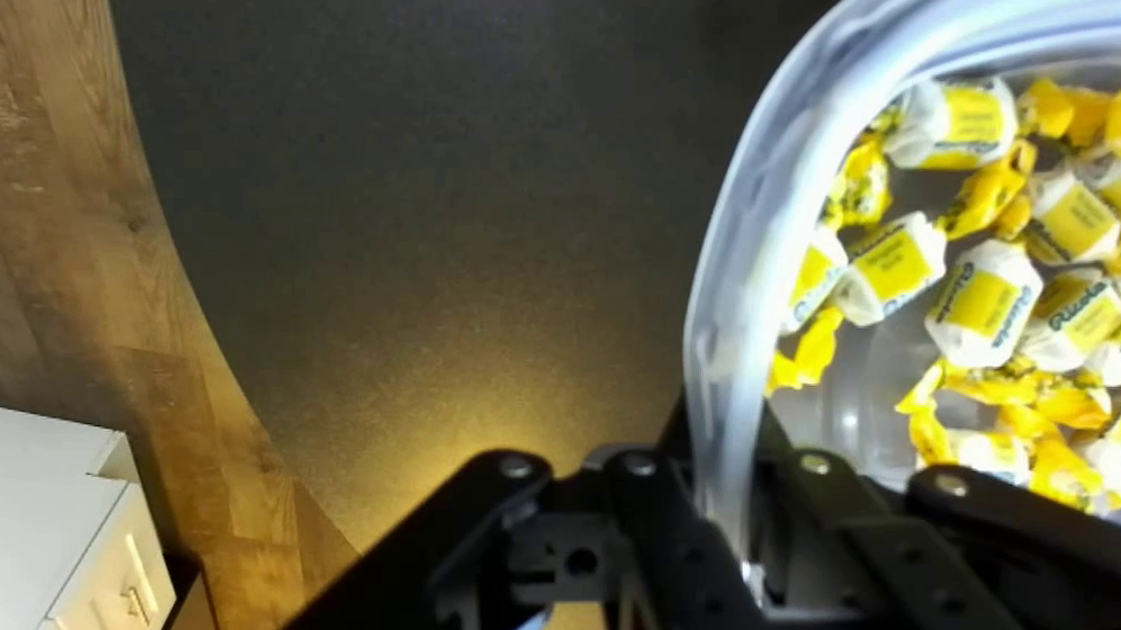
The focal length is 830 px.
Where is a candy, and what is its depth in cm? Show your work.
Position in the image: (899, 254)
Opposite edges: (866, 236), (911, 299)
Size in the image = √((911 − 866)² + (299 − 236)²) = 77 px
True size ≈ 1.7 cm
Depth = focal length × true size / size in the image = 830 × 1.7 / 77 = 18.3 cm
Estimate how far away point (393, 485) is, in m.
0.421
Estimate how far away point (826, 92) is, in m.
0.141
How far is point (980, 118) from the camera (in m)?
0.172
